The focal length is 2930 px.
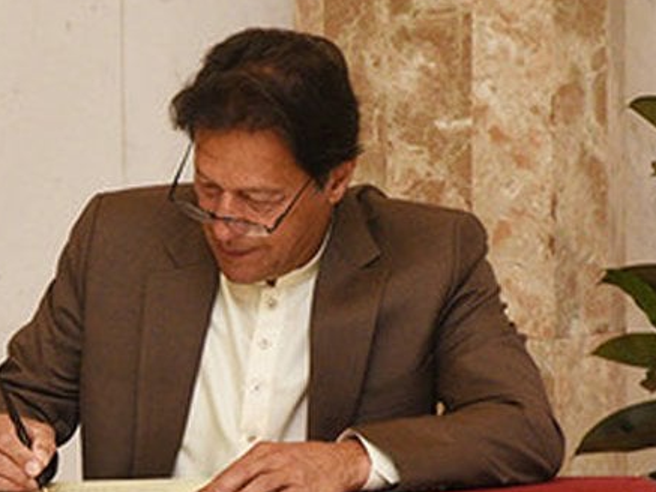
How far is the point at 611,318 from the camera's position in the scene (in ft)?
27.2

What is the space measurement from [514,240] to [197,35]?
1107 millimetres

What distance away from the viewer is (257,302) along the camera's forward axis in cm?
501

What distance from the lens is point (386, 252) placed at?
198 inches

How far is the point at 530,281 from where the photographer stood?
787 cm

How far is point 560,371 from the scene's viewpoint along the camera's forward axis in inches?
313

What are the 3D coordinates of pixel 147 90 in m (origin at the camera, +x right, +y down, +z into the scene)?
(-0.49, -0.43, 8.03)

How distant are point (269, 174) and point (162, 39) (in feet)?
11.6

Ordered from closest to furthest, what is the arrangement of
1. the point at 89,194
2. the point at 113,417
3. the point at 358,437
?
the point at 358,437
the point at 113,417
the point at 89,194

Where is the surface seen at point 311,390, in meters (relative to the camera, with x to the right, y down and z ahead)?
(-0.03, 0.24, 4.85)

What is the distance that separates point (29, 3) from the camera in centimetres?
744

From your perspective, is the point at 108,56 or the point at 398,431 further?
the point at 108,56

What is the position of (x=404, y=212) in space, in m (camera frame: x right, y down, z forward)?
(0.14, -0.06, 5.17)

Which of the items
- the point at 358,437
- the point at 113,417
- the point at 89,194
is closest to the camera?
the point at 358,437

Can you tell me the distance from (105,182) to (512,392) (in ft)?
11.2

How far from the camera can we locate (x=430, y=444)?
4166 millimetres

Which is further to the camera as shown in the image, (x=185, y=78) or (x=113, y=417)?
(x=185, y=78)

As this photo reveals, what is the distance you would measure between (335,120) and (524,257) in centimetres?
318

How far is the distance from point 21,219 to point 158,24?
852mm

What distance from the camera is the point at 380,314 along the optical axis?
192 inches

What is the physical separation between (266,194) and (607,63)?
366cm

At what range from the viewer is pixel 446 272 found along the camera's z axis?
4.93 metres
